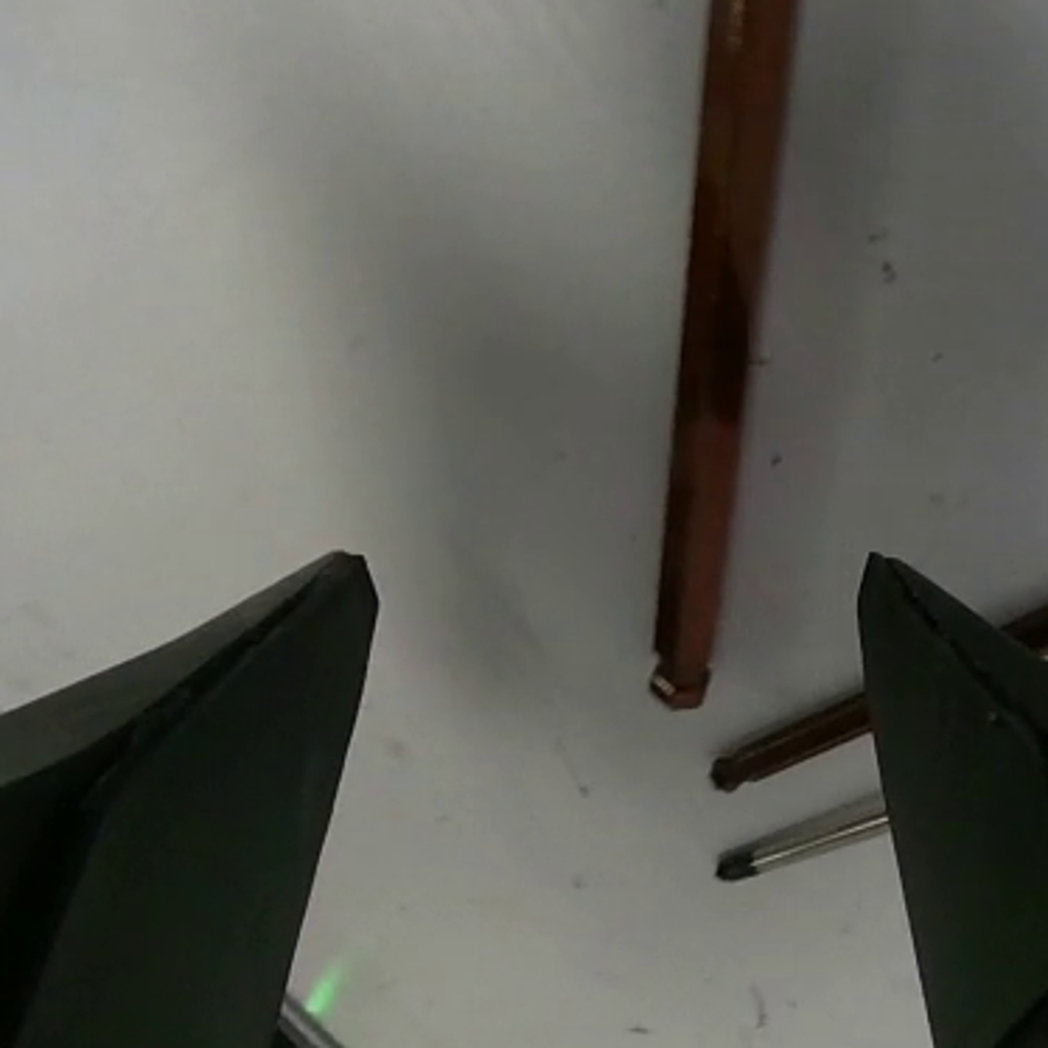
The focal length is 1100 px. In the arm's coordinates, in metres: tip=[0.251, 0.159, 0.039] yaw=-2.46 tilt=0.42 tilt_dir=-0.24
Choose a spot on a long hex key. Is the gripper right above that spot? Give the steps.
Long hex key: at (729, 189)
Where the gripper would land: (665, 474)
Offset right in the picture: about 0.009 m
Offset up in the picture: about 0.048 m
Picture right, in the arm's axes = (cos(yaw), sin(yaw)) = (cos(-2.46), sin(-2.46)) = (-0.777, -0.630)
Picture up, in the arm's axes = (-sin(yaw), cos(yaw)) = (0.630, -0.777)
Move = offset right * picture right + offset up * picture up = 0.009 * (-0.777, -0.630) + 0.048 * (0.630, -0.777) = (0.023, -0.043) m
Goal = tip + move = (0.251, 0.159) + (0.023, -0.043) = (0.274, 0.116) m
Distance to move = sqrt(0.023^2 + (-0.043)^2) = 0.049 m
Lined up (within 0.02 m)? 0.049 >= 0.02, so no
